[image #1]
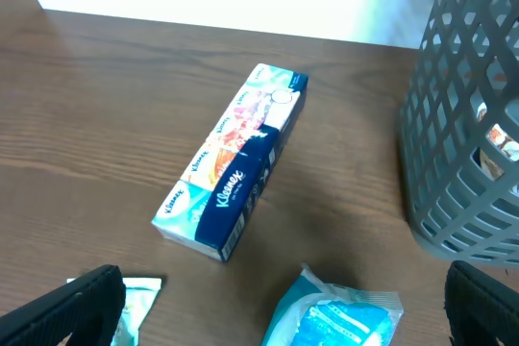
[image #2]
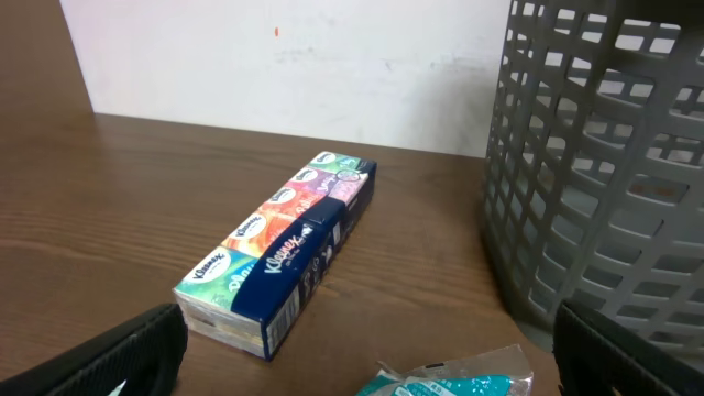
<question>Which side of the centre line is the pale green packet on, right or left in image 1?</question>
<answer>Left.</answer>
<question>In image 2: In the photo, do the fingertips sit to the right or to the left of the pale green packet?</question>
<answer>Left.</answer>
